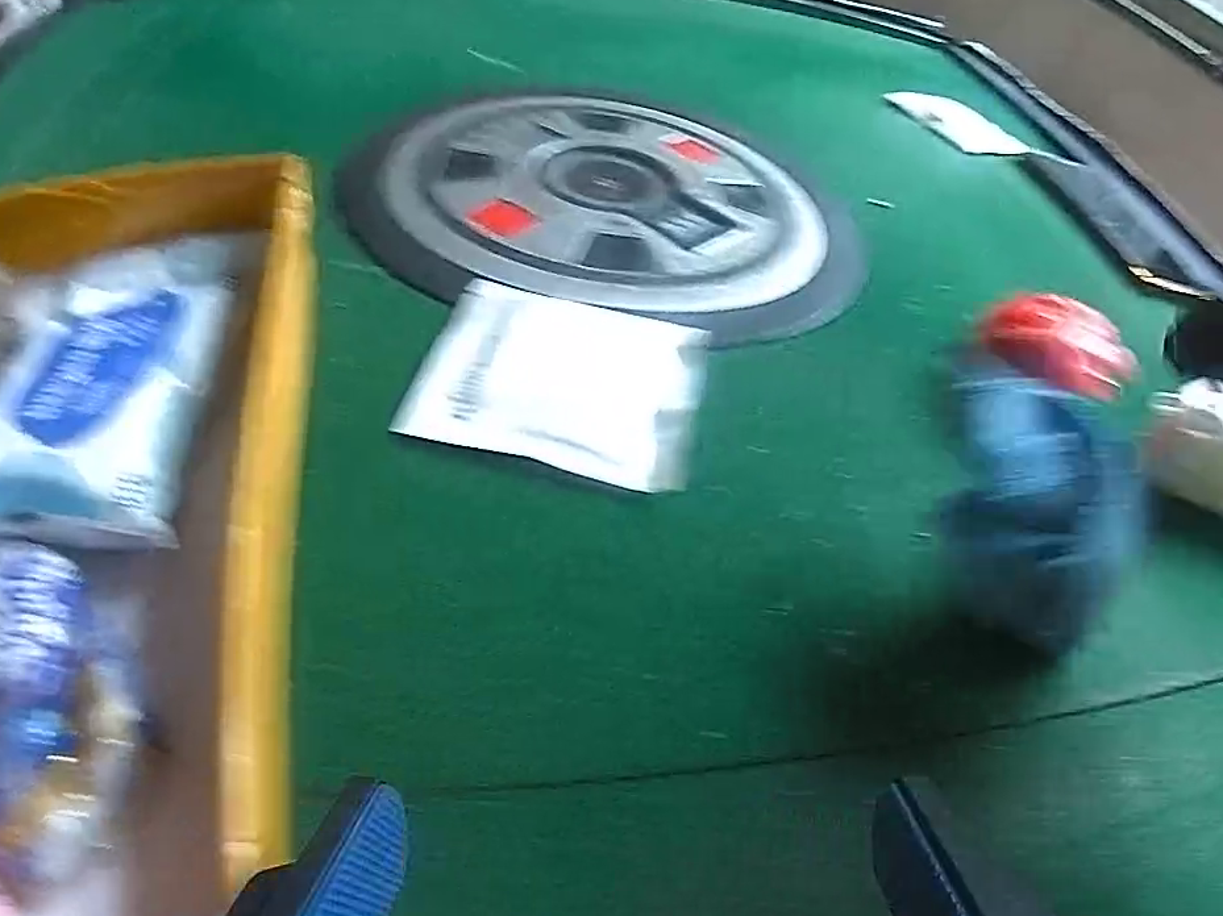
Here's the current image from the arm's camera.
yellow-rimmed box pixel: (x=269, y=503)
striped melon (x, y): not in the image
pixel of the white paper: (x=948, y=121)
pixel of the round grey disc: (x=598, y=205)
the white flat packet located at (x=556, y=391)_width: 8.2 cm
